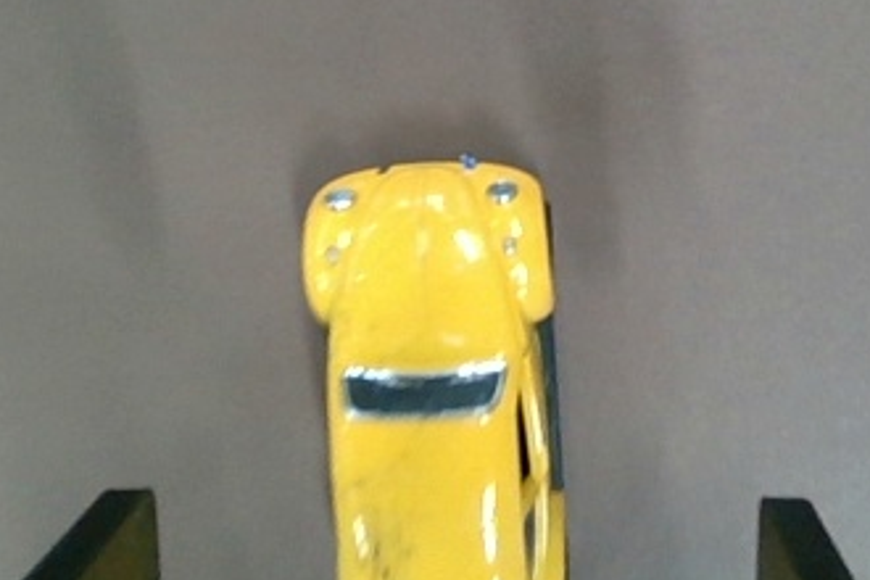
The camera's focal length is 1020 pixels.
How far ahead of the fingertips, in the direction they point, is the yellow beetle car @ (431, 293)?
0.9 inches
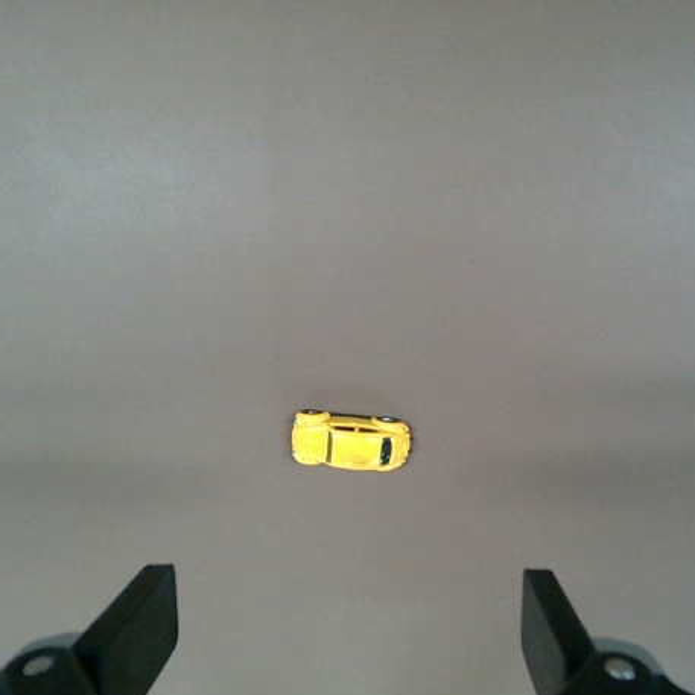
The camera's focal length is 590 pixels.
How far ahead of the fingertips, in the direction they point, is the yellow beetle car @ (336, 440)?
13.4 inches
